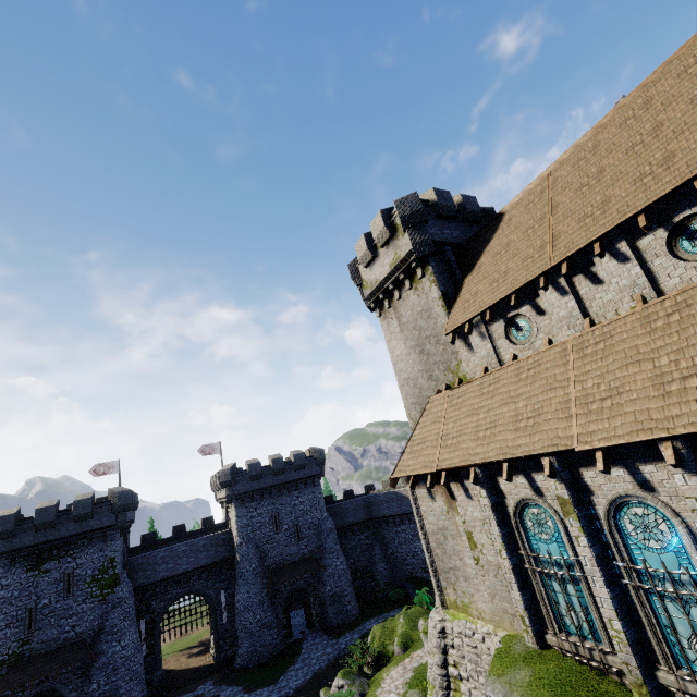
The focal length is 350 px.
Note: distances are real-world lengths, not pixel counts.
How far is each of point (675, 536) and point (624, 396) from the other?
328cm

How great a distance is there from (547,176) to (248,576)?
39470 mm

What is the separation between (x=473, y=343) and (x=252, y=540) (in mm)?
31545

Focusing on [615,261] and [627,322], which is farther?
[615,261]

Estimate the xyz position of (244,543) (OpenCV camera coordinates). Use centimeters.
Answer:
(-1042, 1958, 3491)

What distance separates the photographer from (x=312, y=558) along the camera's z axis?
121 ft

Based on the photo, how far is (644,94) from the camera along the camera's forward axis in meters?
12.6

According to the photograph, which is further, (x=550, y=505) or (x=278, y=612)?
(x=278, y=612)

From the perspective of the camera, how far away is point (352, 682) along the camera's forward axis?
20.6 metres

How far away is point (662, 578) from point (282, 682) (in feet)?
99.6

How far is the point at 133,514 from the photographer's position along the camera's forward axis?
39.6m

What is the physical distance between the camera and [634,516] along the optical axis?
881 cm

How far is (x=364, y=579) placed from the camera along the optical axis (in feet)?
132

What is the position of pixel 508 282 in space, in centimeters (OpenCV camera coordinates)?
(674, -278, 1473)

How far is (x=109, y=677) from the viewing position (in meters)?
27.2

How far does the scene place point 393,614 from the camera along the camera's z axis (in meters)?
33.7

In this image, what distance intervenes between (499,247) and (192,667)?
1818 inches

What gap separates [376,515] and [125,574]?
25618 mm

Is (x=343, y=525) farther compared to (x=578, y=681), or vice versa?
(x=343, y=525)

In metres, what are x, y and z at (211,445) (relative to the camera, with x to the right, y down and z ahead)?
(-17.76, 12.66, 45.28)

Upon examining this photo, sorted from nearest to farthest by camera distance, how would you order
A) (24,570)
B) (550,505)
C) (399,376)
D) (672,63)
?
(550,505) → (672,63) → (399,376) → (24,570)

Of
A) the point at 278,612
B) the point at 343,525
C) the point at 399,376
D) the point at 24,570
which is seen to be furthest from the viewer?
the point at 343,525

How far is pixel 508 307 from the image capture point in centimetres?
1495
